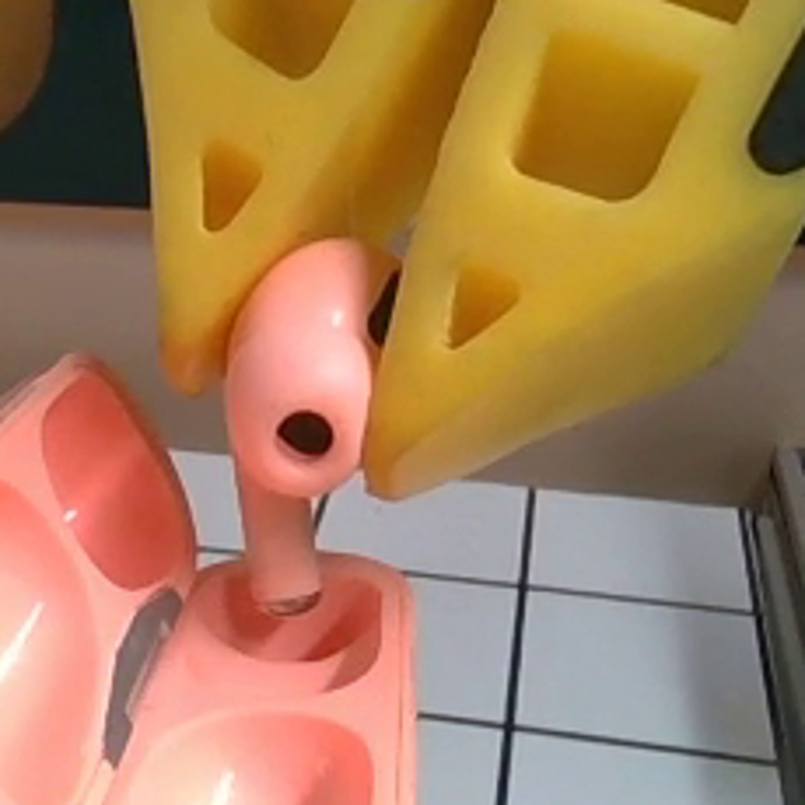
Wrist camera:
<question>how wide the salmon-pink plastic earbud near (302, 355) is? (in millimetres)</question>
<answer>I'd estimate 10 mm.</answer>
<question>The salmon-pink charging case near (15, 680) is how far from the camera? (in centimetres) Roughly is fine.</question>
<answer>I'd say 9 cm.</answer>
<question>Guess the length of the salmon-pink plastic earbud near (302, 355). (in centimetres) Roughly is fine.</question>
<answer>Estimated 3 cm.</answer>
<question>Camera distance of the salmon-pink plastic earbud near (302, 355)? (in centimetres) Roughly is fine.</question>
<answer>10 cm from the camera.</answer>
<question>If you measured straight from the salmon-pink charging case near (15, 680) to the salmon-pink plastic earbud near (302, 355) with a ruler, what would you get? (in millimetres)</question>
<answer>The distance is about 31 mm.</answer>
